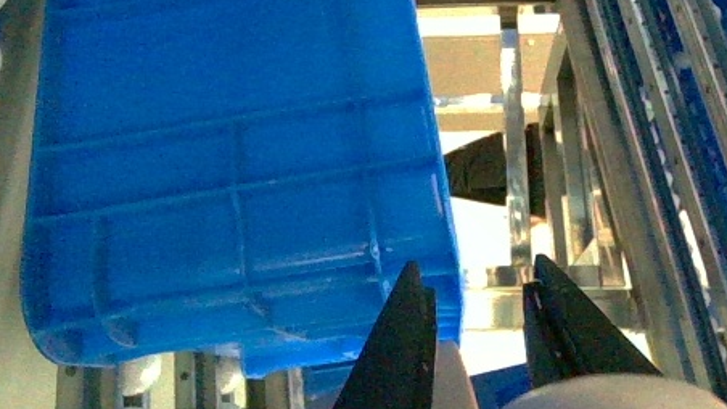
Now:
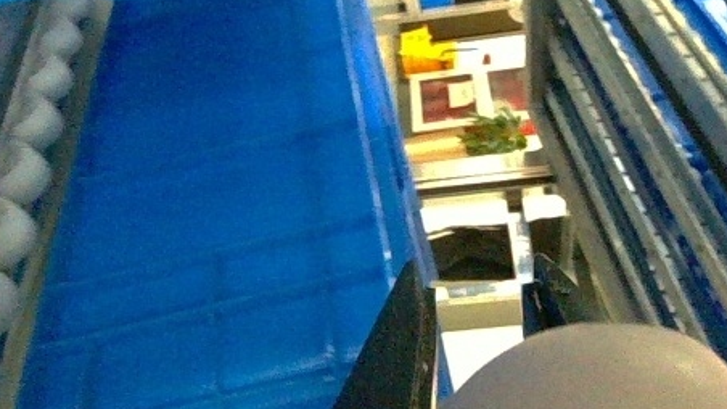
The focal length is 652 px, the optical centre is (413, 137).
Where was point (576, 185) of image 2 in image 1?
[577, 7]
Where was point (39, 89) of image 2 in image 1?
out of view
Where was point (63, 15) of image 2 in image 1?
out of view
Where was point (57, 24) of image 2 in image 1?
out of view
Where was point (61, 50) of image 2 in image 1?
out of view
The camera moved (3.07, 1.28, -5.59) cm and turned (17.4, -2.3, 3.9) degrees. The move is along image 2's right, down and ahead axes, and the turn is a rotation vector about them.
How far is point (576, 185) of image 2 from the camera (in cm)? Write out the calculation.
Match in image 1: (577, 7)
Lens distortion: small
With the camera's turn undone = (577, 7) rotated by (-17.4, 2.3, -3.9) degrees = (600, 195)
Shift in x = 600 − 576 = 24 px
Pixels from centre = 600 − 413 = 187 px
Depth = (focal length × move right − pixels from centre × move ahead) ÷ shift = (652 × 3.07 − 187 × (-5.59)) ÷ 24 = (2001.64 − (-1045.33)) ÷ 24 = 3046.97 ÷ 24 = 127.0 cm
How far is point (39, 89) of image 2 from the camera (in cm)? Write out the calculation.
Match in image 1: out of view, so can't triangulate
Estimated depth ≈ 37.6 cm
